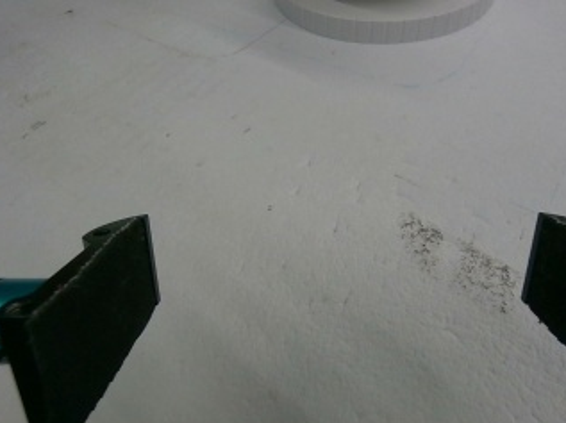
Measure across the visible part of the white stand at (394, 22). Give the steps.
Physical size ≈ 12.1 cm
Edges: (293, 22), (472, 22)
Size in pixels = 472 - 293 = 179 px
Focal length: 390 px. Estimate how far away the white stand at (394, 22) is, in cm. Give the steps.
Depth = focal length × physical size / size in pixels = 390 × 12.1 / 179 = 26.4 cm
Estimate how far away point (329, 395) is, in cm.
13.0
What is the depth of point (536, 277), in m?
0.092
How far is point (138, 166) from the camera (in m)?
0.201
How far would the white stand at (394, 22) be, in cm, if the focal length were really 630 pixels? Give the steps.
Depth = focal length × physical size / size in pixels = 630 × 12.1 / 179 = 42.6 cm
